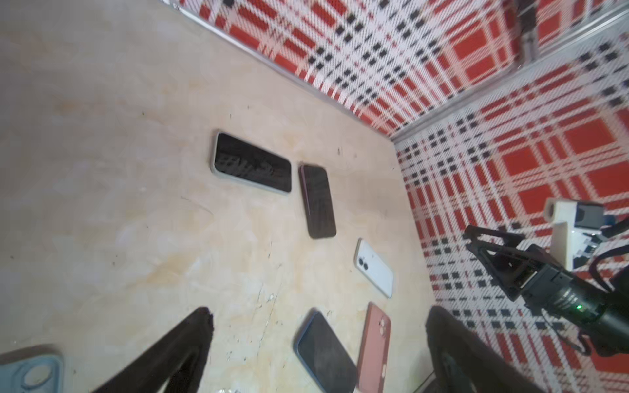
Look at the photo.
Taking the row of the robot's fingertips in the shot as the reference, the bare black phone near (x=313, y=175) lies above it.
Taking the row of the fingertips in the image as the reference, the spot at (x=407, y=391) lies below it.
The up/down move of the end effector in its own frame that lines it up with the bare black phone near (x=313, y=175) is 4 inches down.
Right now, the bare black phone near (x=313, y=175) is 15 inches from the gripper tips.
